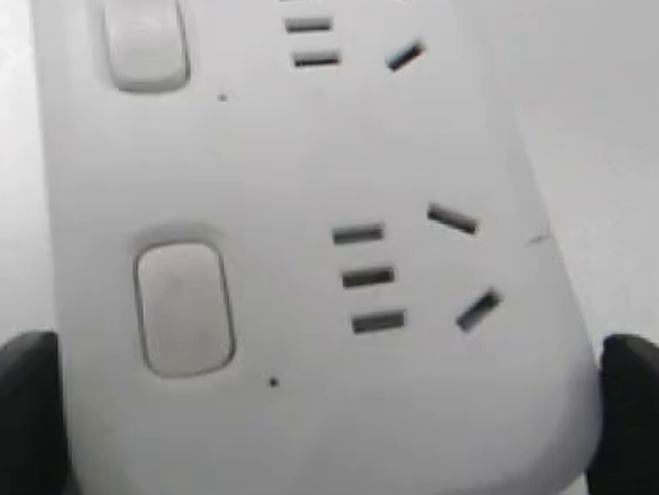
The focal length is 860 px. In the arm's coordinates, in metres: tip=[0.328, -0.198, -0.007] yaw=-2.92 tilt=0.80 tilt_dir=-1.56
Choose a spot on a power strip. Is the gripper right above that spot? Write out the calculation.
Power strip: at (313, 172)
Where the gripper would land: (337, 431)
Error right in the image ~ -0.007 m
Error up in the image ~ 0.034 m
Image right, in the arm's axes = (cos(yaw), sin(yaw)) = (cos(-2.92), sin(-2.92)) = (-0.976, -0.220)
Image up, in the arm's axes = (-sin(yaw), cos(yaw)) = (0.220, -0.976)
Move = error right * image right + error up * image up = -0.007 * (-0.976, -0.220) + 0.034 * (0.220, -0.976) = (0.014, -0.032) m
Goal = tip + move = (0.328, -0.198) + (0.014, -0.032) = (0.342, -0.230) m
Length of the move = sqrt(0.014**2 + (-0.032)**2) = 0.035 m
Lined up (within 0.02 m)? 0.035 >= 0.02, so no
